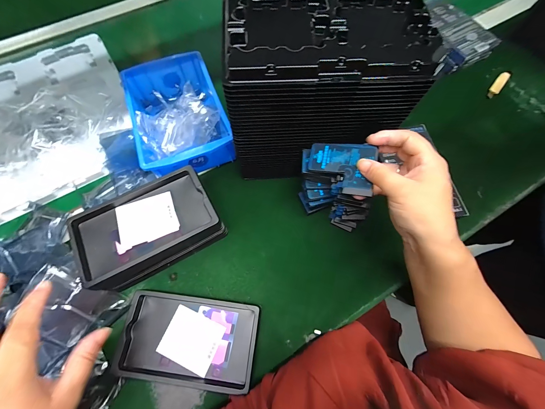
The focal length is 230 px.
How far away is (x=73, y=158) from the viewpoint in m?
0.58

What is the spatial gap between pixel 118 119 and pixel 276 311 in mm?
407

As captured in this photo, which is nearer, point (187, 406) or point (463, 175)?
point (187, 406)

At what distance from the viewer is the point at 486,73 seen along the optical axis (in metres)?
0.46

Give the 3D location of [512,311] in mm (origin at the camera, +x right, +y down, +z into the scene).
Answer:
(465, 208, 447)

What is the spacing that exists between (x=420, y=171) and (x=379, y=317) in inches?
13.47

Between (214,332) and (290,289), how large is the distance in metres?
0.11

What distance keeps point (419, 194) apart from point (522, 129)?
374mm

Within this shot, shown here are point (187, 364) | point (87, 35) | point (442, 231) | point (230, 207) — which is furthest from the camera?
point (87, 35)

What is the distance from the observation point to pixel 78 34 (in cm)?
48.2

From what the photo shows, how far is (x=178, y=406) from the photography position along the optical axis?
10.54 inches

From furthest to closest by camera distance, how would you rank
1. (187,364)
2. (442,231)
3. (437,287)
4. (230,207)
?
1. (230,207)
2. (187,364)
3. (437,287)
4. (442,231)

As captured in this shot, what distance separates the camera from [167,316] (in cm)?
29.2

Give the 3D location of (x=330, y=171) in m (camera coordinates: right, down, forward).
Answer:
(0.069, -0.039, 0.274)

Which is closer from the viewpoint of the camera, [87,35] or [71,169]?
[87,35]

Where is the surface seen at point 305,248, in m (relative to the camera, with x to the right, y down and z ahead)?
(0.048, 0.064, 0.333)

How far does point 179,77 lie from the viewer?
409mm

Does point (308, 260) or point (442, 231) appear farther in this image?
point (308, 260)

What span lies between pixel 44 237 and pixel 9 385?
9.33 inches

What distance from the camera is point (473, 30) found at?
45.1 centimetres

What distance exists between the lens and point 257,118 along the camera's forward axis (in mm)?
261

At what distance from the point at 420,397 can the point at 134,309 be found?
1.030 ft

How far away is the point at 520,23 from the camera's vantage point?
19.26 inches
